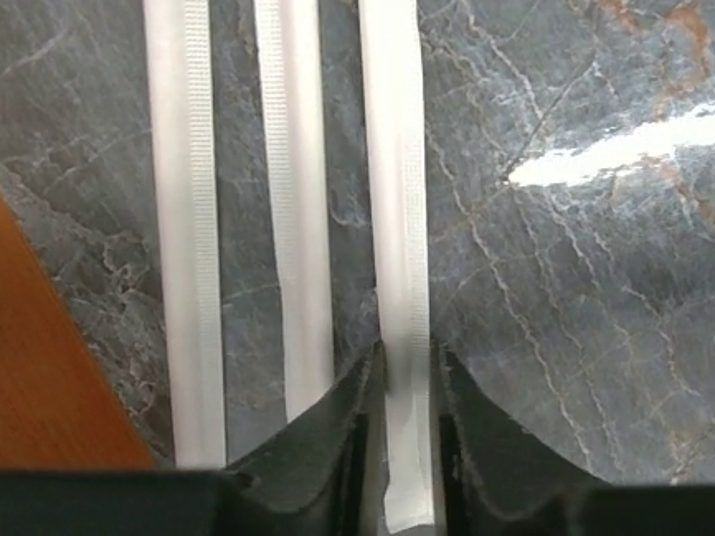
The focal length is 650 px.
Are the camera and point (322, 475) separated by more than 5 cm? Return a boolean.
true

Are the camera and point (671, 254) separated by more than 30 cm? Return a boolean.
false

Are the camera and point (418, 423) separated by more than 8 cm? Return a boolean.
true

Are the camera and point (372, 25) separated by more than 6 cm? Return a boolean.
true

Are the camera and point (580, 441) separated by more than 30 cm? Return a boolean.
false

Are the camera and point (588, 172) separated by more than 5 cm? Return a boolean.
true

